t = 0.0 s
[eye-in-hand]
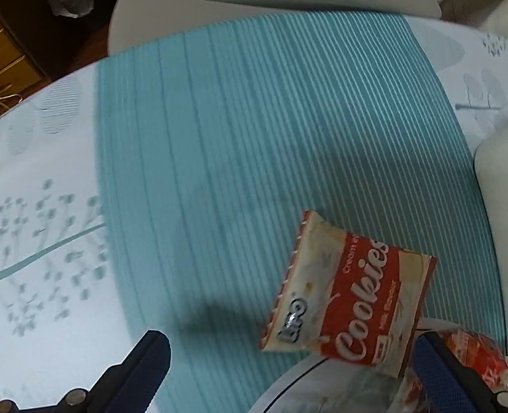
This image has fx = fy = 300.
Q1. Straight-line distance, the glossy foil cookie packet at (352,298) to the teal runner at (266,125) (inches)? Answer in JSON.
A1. {"answer_in": 3.9}

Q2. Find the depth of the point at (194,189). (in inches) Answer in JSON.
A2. {"answer_in": 5.8}

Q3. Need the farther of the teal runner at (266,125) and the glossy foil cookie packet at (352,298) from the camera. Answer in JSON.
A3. {"answer": "teal runner"}

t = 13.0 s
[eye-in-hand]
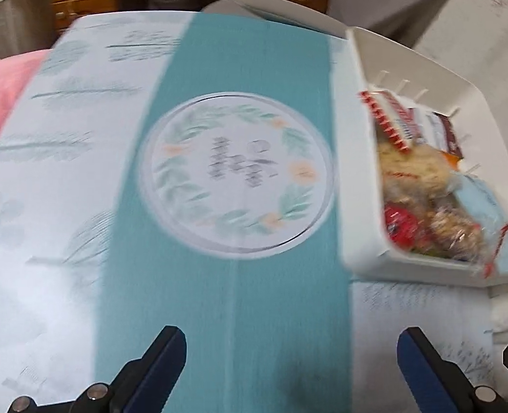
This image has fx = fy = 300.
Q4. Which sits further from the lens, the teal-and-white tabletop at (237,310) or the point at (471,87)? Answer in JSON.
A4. {"answer": "point at (471,87)"}

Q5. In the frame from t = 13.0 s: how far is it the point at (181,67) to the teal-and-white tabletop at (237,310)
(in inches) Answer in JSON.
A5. {"answer_in": 11.9}

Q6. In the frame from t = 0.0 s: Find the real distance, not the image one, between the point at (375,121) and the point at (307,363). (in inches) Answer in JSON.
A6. {"answer_in": 5.5}

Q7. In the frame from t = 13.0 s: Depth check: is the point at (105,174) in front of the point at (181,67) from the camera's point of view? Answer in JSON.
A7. {"answer": true}

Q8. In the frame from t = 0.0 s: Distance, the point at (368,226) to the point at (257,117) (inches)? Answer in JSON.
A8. {"answer_in": 3.3}

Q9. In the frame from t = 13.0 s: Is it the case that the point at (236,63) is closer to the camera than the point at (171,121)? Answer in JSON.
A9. {"answer": false}

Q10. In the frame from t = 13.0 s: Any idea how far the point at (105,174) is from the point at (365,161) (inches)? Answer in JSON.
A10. {"answer_in": 9.6}

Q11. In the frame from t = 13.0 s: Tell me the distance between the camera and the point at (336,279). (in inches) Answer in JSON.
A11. {"answer_in": 10.7}

